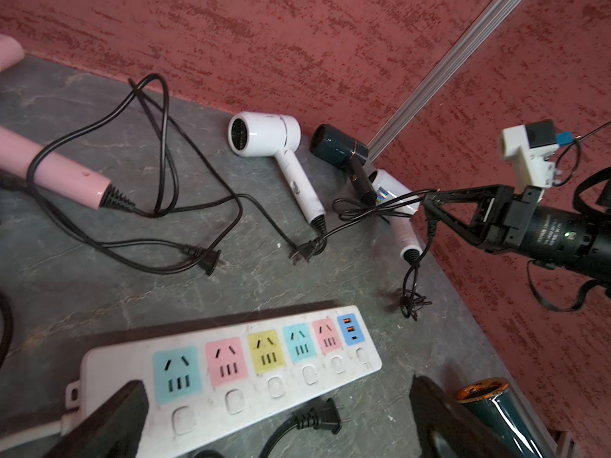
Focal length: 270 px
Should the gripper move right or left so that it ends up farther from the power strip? right
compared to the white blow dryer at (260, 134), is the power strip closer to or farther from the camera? closer
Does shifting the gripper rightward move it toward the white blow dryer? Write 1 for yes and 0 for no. 0
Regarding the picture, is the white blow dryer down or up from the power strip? up
